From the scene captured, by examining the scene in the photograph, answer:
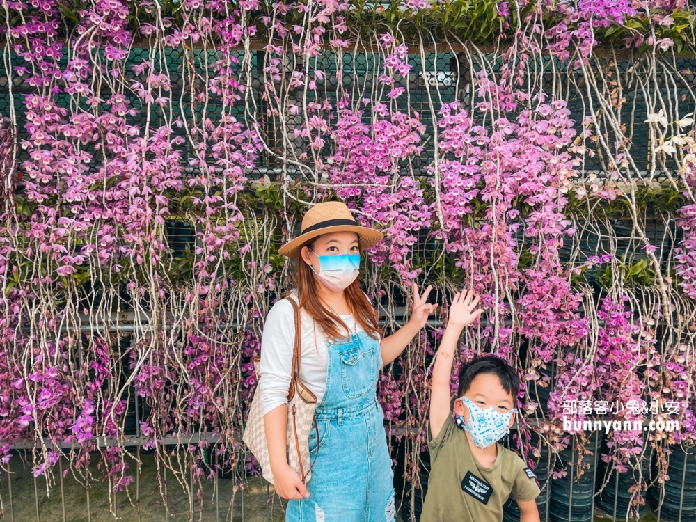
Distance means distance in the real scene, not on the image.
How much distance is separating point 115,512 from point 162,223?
1779 mm

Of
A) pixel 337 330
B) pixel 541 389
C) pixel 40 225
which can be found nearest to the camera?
pixel 337 330

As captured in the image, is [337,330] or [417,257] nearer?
[337,330]

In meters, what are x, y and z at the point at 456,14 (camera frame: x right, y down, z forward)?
(0.53, -1.21, 2.36)

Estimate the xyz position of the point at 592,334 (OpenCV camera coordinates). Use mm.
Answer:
(1259, 378, 2473)

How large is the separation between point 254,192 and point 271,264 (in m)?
0.39

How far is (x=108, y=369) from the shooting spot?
2.42m

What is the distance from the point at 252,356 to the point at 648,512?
2.59 m

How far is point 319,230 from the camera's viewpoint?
1776 mm

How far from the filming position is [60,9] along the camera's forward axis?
2.25m

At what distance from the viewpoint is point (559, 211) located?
2410mm

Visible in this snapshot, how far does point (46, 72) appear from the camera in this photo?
231 cm

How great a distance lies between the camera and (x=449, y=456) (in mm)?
1870

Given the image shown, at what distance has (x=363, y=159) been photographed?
2.36 metres

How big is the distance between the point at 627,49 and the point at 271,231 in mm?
2106

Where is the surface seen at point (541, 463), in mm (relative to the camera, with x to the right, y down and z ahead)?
(1105, 1161, 2748)

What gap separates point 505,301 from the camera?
8.33ft

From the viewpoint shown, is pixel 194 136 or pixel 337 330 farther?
pixel 194 136

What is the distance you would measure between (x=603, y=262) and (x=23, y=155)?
3.46m

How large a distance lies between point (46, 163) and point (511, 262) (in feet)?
7.53

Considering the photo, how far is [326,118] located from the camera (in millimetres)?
2484

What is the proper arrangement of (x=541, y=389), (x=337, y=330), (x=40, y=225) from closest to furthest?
(x=337, y=330), (x=40, y=225), (x=541, y=389)

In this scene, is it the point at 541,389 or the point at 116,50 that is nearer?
the point at 116,50
